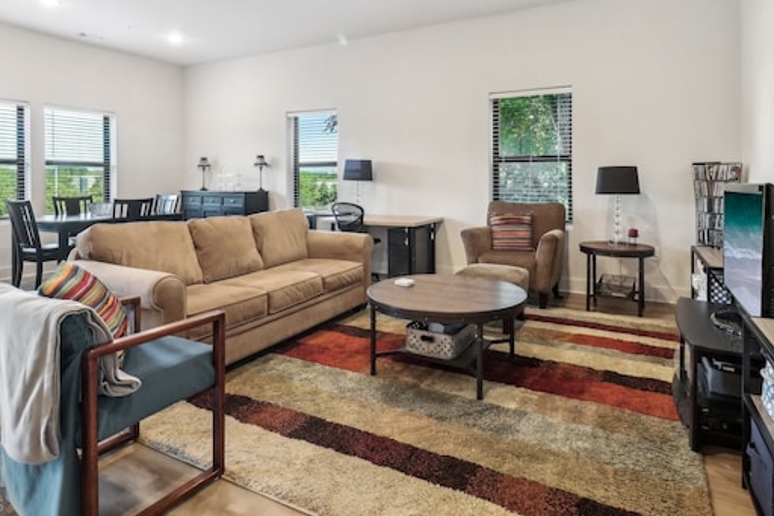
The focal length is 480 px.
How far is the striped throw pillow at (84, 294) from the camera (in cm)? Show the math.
Opposite edges: (42, 284), (127, 333)
Real size ≈ 36.0 cm
Size in pixels = sqrt((127 - 42)^2 + (333 - 284)^2) = 98 px
Depth = focal length * real size / size in pixels = 480 * 36.0 / 98 = 176.3 cm
